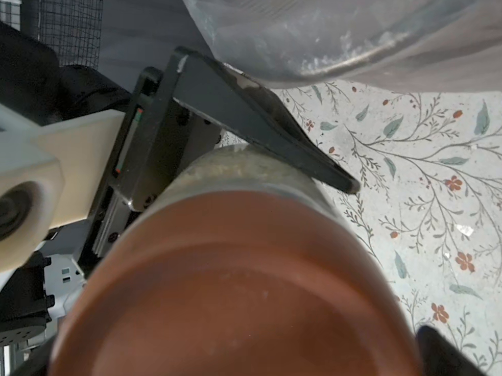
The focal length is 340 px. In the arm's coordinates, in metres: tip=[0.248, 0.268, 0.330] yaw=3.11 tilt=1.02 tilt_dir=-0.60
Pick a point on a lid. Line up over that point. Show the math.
Lid: pixel (238, 348)
Spot straight below the gripper: (254, 345)
Gap right in the picture ≈ 0.022 m (measured parallel to the ground, though from here the point appears left of the landing spot)
Gap up in the picture ≈ 0.015 m
Picture right, in the arm's axes = (cos(yaw), sin(yaw)) = (cos(3.11), sin(3.11)) = (-1.000, 0.032)
Picture up, in the arm's axes = (-sin(yaw), cos(yaw)) = (-0.032, -1.000)
Move = gap right * picture right + gap up * picture up = 0.022 * (-1.000, 0.032) + 0.015 * (-0.032, -1.000) = (-0.022, -0.014) m
New position = tip + move = (0.248, 0.268) + (-0.022, -0.014) = (0.226, 0.254) m
Length of the move = sqrt((-0.022)^2 + (-0.014)^2) = 0.026 m
Lined up before the move (within 0.02 m)? 0.026 >= 0.02, so no
